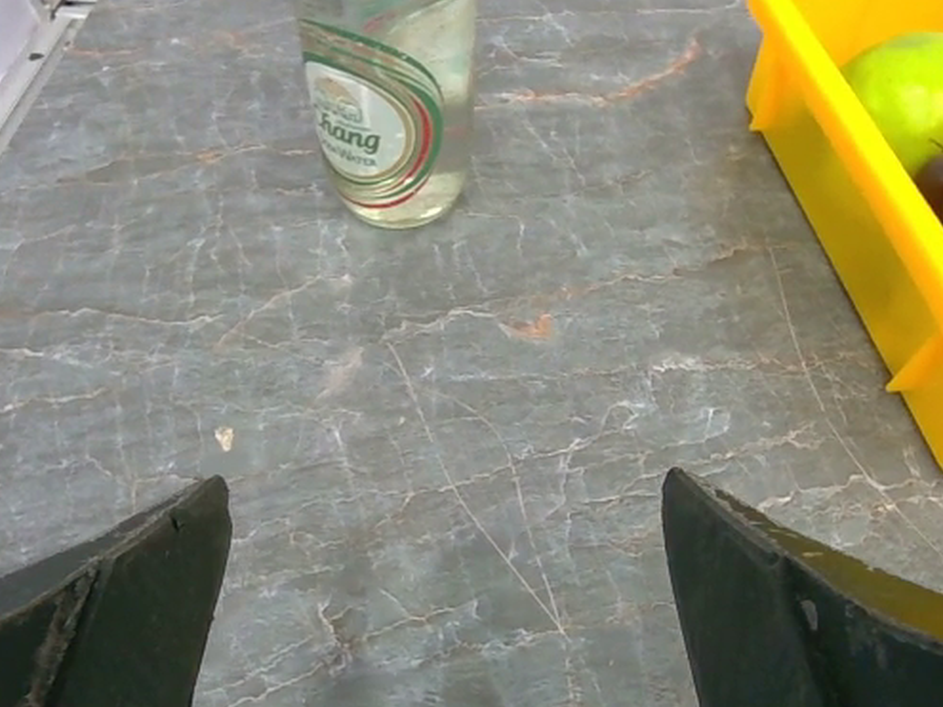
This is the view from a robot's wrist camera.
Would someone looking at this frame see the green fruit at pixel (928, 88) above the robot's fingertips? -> Yes
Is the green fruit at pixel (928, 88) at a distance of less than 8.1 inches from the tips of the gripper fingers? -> No
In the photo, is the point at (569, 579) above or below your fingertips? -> Below
